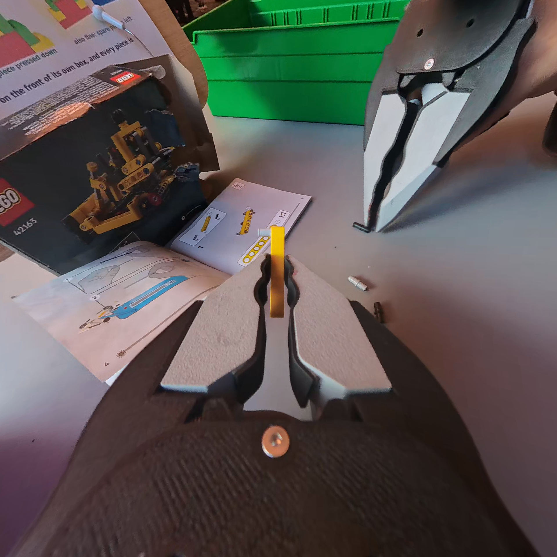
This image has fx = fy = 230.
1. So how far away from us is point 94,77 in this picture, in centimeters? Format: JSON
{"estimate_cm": 16.2}
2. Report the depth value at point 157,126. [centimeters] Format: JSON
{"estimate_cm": 18.0}
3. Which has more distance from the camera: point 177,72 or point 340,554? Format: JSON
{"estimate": "point 177,72"}
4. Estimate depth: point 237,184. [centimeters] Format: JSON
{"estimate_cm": 27.9}
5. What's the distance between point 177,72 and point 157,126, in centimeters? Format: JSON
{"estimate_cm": 5.7}
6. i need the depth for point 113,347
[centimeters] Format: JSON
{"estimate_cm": 12.2}
